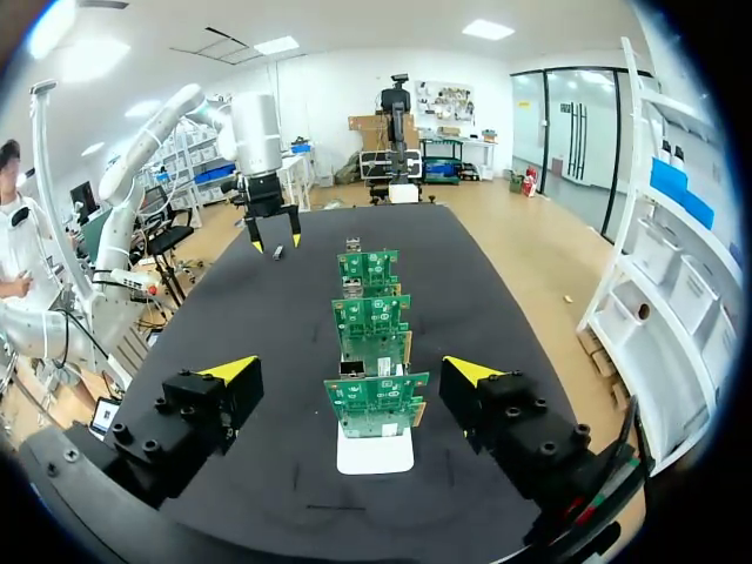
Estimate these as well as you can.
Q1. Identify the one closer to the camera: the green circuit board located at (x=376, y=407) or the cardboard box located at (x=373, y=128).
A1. I'd say the green circuit board.

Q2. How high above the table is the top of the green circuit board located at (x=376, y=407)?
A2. It reaches 14.2 cm.

